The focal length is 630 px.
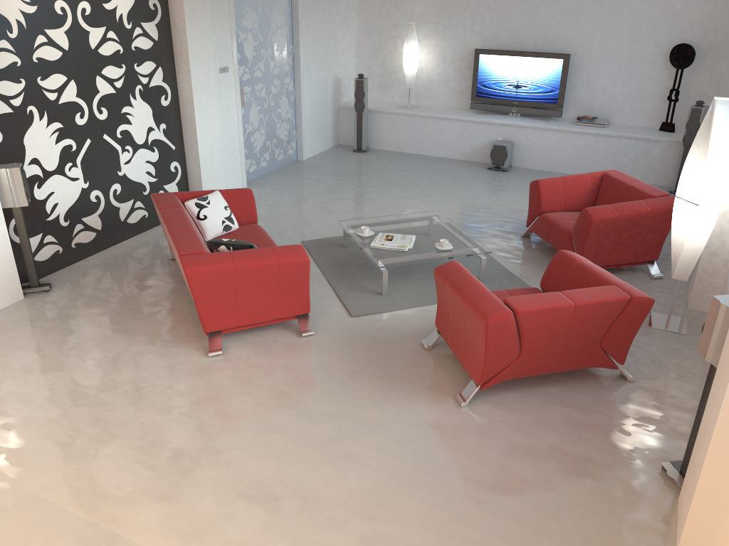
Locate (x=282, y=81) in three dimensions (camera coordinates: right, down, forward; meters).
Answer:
(-1.13, -2.66, 8.76)

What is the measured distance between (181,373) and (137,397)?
347 mm

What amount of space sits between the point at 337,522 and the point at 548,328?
1.71 meters

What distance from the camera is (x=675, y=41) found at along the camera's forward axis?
27.3ft

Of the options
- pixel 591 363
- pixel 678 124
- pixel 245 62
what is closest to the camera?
pixel 591 363

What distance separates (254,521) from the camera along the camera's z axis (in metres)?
3.21

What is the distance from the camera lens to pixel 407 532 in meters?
3.16

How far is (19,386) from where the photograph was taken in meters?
4.24

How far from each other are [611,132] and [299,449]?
265 inches

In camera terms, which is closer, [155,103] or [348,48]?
[155,103]

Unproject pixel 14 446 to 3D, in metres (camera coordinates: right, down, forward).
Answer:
(-2.05, 1.02, 3.70)

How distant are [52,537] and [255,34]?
6545 mm

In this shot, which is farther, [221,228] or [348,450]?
[221,228]

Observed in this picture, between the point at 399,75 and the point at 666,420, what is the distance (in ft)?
24.8

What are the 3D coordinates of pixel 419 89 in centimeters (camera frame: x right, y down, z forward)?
(88, -294, 1010)

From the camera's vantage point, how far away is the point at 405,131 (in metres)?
9.84

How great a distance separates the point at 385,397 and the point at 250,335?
1.28 meters

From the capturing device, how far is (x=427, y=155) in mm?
9829

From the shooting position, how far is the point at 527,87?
359 inches

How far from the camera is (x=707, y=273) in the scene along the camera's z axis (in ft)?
16.9

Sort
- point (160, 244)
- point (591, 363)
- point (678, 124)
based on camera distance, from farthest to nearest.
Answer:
point (678, 124)
point (160, 244)
point (591, 363)

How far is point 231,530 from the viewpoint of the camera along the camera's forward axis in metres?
3.16

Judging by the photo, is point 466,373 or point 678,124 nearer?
point 466,373
